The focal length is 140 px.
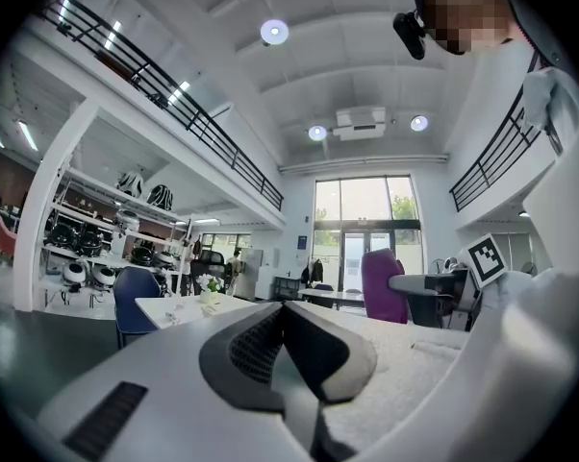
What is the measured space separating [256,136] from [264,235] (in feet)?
11.062

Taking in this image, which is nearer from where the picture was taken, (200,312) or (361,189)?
(200,312)

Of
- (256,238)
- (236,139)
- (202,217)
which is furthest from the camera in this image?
(256,238)

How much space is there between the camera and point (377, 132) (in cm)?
354.8

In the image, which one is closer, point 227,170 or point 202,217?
point 227,170

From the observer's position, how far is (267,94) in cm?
337.1

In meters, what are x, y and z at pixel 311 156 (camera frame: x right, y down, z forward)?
(0.866, -2.947, 5.319)

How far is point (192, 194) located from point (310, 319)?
4.186 m

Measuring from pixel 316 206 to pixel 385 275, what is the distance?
509.1 centimetres

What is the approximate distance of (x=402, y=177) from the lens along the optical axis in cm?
446.6

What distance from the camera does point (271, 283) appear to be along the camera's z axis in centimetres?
439.3

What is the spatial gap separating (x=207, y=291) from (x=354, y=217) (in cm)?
477.0

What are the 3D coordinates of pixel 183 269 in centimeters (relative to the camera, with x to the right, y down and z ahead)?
(-177.9, 65.7, 207.3)

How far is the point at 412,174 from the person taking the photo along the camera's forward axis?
163.77 inches

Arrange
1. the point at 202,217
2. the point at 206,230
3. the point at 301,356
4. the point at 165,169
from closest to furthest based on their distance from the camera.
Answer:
1. the point at 301,356
2. the point at 165,169
3. the point at 202,217
4. the point at 206,230

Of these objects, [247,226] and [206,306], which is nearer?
[206,306]

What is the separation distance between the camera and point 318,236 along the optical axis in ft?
15.904

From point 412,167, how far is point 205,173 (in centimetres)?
632.1

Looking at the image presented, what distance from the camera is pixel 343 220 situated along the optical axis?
15.544 feet

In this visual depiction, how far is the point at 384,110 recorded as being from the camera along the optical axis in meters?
2.957

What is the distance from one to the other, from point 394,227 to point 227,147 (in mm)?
5293

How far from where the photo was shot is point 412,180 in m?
4.136

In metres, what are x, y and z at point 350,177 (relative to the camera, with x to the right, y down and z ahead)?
(2.293, -2.007, 5.059)
